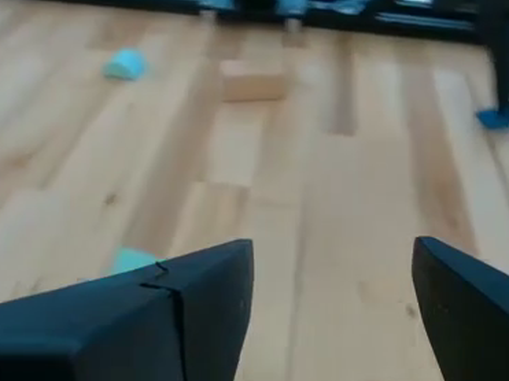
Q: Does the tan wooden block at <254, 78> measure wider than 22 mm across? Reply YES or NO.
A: YES.
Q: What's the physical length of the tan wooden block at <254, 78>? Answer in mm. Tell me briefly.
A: 66 mm or so.
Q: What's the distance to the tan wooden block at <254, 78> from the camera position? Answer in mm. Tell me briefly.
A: Depth: 433 mm.
